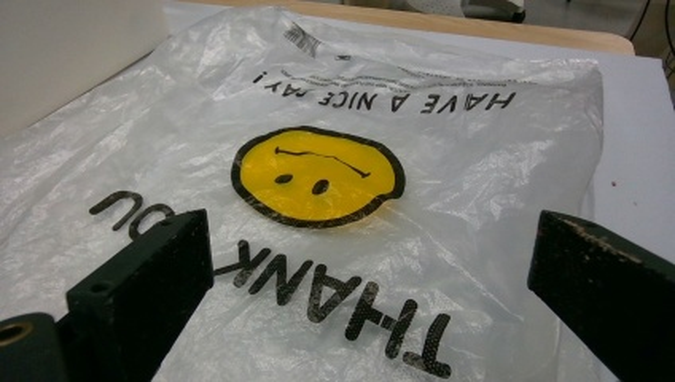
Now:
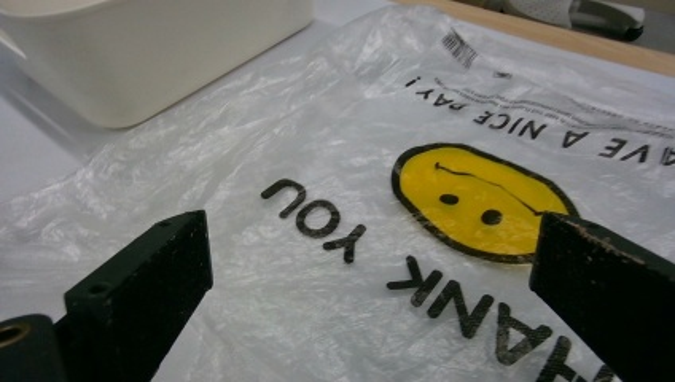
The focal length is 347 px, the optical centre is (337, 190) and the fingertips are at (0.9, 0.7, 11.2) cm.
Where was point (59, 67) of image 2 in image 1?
out of view
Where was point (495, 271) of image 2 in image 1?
[322, 236]
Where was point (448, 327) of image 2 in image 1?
[264, 299]
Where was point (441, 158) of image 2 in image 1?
[282, 142]
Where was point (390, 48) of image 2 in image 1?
[233, 49]
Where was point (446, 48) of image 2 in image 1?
[290, 41]
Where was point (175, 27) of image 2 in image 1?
out of view
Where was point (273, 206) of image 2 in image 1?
[104, 220]
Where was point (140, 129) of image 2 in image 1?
out of view
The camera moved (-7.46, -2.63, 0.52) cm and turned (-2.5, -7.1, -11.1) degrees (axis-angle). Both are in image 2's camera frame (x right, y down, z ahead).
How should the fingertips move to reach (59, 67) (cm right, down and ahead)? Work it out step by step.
Same point in image 1: out of view, so can't triangulate
Depth ≈ 22.6 cm
Right of the camera ≈ -18.3 cm
Down from the camera ≈ -8.1 cm
From the fingertips = (right, down, depth) - fingertips = (-18.3, -8.1, 22.6) - (0.9, 0.7, 11.2) = (-19.2, -8.8, 11.4) cm
Between the fingers? no
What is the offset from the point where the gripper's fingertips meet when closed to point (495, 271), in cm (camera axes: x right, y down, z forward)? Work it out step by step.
Same point in image 1: (322, 236)
Lens distortion: small
With the camera's turn undone = (322, 236) rotated by (2.5, 7.1, 11.1) degrees = (358, 221)
Shift in x = 358 - 495 = -137 px
Pixels from centre = 358 - 337 = 21 px
Depth = (focal length · move right - pixels from centre · move ahead) / shift = (347 · (-7.46) - 21 · 0.52) / (-137) = (-2588.62 - 10.92) / (-137) = -2599.54 / (-137) = 19.0 cm
Right of the camera ≈ 8.8 cm
Down from the camera ≈ 4.5 cm
From the fingertips = (right, down, depth) - fingertips = (8.8, 4.5, 19.0) - (0.9, 0.7, 11.2) = (7.9, 3.8, 7.8) cm
Between the fingers? no
